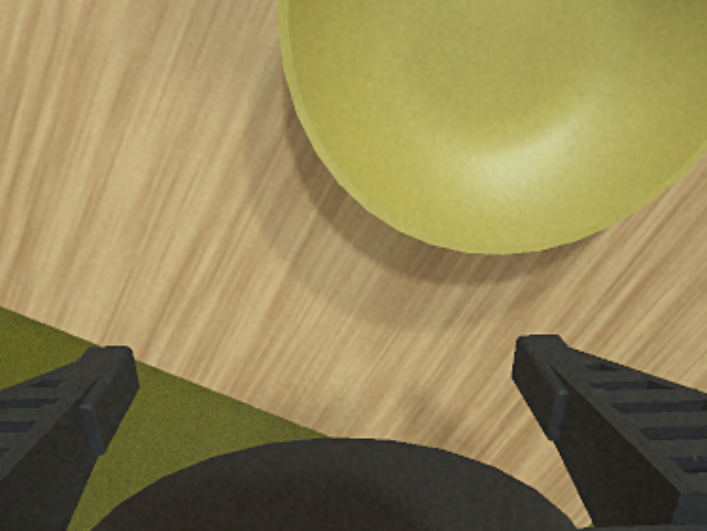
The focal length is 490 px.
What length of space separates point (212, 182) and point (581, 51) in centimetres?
14.6

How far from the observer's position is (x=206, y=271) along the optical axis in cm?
20.7

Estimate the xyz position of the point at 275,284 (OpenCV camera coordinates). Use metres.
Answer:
(-0.035, 0.008, 0.211)

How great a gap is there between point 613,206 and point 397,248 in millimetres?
81

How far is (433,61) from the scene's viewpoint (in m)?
0.17

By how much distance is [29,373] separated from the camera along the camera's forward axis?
1.16m

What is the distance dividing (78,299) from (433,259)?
156 millimetres

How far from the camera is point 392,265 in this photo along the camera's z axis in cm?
21.1

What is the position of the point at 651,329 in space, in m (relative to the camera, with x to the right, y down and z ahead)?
(0.139, 0.030, 0.233)

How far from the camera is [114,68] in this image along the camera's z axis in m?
0.17

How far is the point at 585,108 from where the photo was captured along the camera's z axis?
182 mm

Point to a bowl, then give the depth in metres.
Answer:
[526, 48], 0.174 metres

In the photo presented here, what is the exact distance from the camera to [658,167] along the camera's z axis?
16.9 cm

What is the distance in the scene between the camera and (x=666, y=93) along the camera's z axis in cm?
17.0
